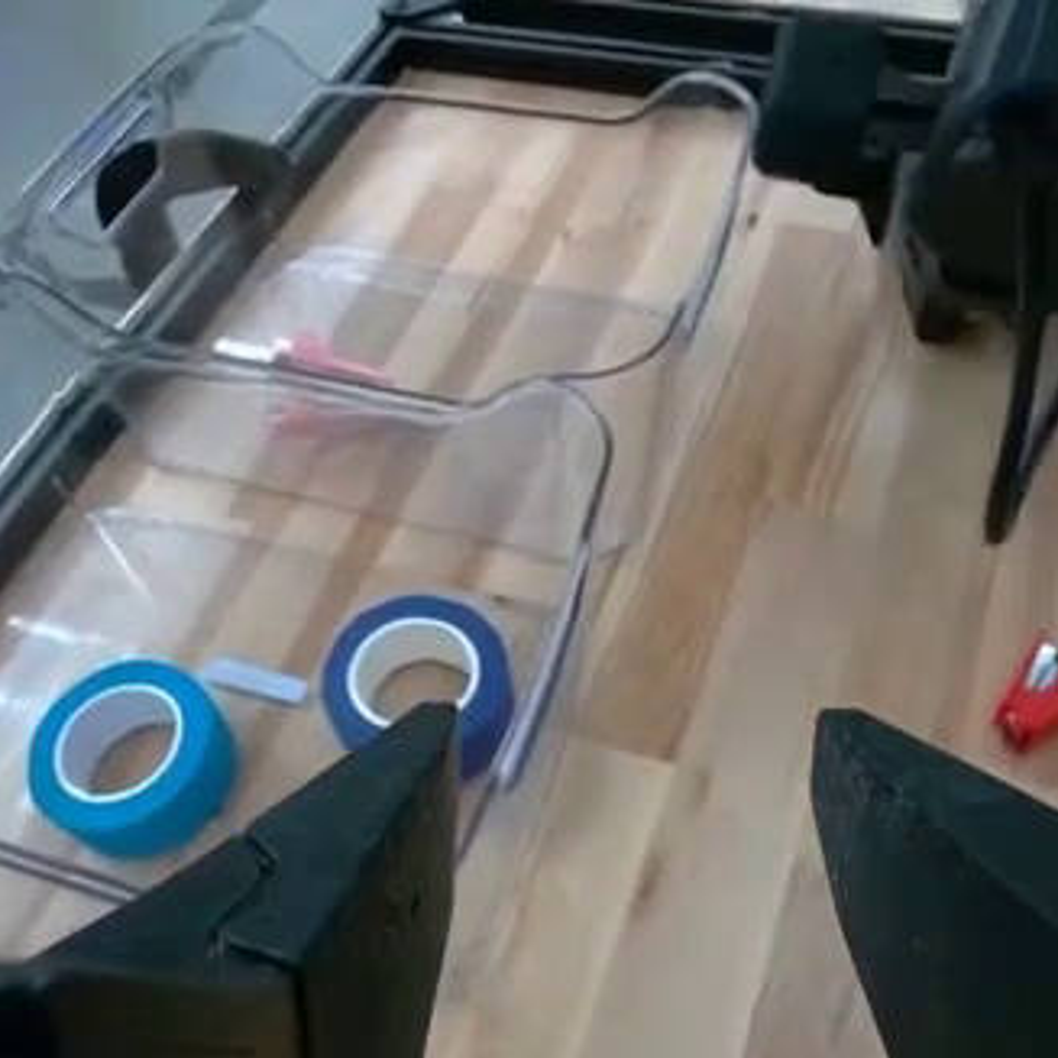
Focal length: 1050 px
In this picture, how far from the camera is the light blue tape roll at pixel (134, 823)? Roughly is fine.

0.33 meters

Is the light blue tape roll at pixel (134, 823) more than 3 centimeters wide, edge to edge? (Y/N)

Y

